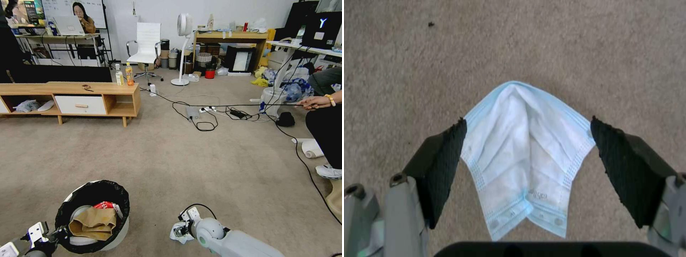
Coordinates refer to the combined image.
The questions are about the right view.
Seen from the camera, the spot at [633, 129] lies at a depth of 0.18m.
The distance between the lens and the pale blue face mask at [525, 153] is 0.16m.
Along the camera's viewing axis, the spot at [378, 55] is 0.18m out.
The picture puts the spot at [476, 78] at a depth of 0.18m.
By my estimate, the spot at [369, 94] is 0.17m from the camera.
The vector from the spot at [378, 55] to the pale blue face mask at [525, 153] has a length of 0.17m.
